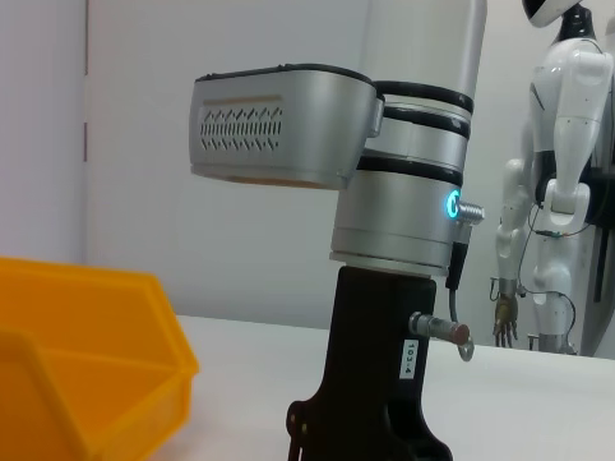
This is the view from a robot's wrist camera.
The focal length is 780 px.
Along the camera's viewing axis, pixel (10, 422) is 0.42 metres out.
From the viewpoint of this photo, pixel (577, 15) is 1.95 metres away.
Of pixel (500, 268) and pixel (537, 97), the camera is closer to pixel (537, 97).
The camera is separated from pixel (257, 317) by 0.89 metres.
